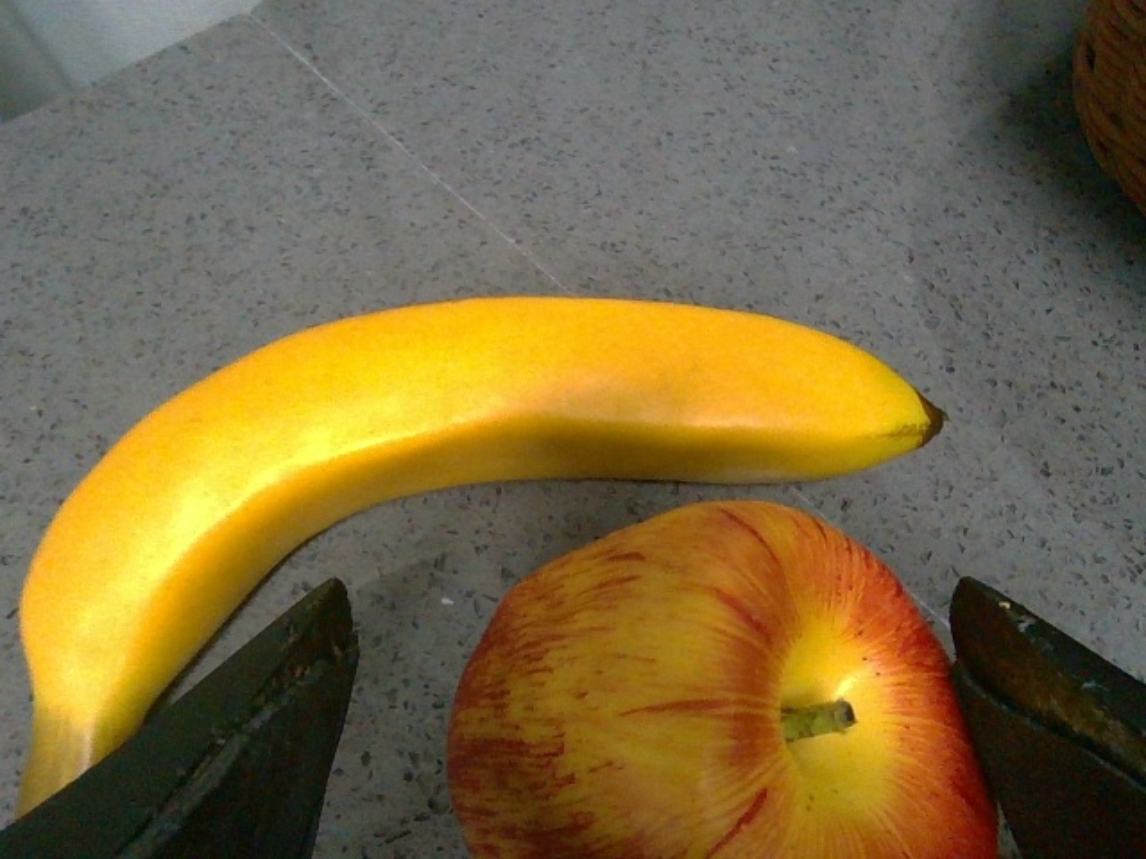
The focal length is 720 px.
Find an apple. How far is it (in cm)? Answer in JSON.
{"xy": [715, 700], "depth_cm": 7.8}
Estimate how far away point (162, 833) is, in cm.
6.2
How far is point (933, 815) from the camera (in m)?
0.082
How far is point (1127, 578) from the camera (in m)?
0.155
